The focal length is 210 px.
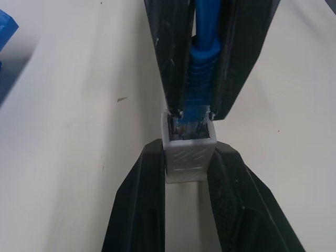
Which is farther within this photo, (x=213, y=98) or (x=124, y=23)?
(x=124, y=23)

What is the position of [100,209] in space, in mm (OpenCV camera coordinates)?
(-32, 39, 97)

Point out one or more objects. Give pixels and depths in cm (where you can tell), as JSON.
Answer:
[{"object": "white coupler", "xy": [189, 157], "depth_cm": 8.2}, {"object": "blue cable", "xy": [201, 63]}]

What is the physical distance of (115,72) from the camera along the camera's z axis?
0.15m

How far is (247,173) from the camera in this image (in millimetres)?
68

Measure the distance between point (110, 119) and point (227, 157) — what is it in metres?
0.08

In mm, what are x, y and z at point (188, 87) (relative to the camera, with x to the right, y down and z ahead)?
(6, -12, 63)

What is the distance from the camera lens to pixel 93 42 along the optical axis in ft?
0.56

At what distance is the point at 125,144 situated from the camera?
11.5cm

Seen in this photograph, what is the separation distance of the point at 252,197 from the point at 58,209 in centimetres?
8.9

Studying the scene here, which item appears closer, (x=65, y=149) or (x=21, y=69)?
(x=65, y=149)

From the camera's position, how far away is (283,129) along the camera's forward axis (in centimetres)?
11.5

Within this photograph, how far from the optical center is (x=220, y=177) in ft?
0.23

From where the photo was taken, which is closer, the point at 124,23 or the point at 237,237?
the point at 237,237

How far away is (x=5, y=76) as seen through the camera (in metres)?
0.15

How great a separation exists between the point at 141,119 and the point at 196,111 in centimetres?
6.1

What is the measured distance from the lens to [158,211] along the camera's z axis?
0.198ft

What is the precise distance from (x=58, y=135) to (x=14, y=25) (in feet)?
0.30
